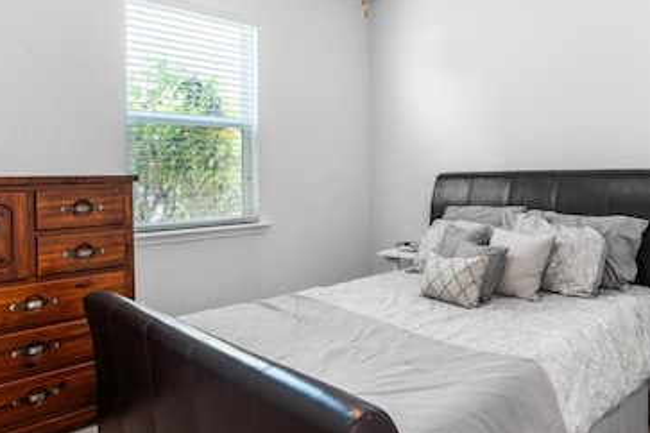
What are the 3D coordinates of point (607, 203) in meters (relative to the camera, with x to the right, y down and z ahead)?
(1.53, -0.07, 2.74)

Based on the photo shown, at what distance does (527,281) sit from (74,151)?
2.47m

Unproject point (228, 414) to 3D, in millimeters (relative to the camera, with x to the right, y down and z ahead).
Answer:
(-235, 495, 1438)

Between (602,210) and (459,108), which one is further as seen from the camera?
(459,108)

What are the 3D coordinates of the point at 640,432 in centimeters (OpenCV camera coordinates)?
(133, 91, 219)

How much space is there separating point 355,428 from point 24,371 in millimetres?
2057

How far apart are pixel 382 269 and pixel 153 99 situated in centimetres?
220

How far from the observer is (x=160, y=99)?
3393 mm

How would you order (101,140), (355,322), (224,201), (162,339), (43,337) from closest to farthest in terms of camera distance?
1. (162,339)
2. (355,322)
3. (43,337)
4. (101,140)
5. (224,201)

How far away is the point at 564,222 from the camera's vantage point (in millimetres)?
2746

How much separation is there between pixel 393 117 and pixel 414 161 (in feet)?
1.41

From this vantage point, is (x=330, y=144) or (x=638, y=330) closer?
(x=638, y=330)

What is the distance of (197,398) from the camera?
62.3 inches

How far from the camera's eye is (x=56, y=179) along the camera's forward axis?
2575mm

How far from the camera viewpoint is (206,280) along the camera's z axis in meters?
3.60

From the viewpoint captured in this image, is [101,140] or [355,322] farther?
[101,140]

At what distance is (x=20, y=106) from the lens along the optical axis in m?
2.91

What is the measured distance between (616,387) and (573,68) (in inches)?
74.9

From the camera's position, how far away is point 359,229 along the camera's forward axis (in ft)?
14.6

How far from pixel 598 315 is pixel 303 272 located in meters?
2.37

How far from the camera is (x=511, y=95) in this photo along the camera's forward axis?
3.35 m

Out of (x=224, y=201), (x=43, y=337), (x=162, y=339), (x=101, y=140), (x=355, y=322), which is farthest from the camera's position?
(x=224, y=201)

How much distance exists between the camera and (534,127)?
128 inches
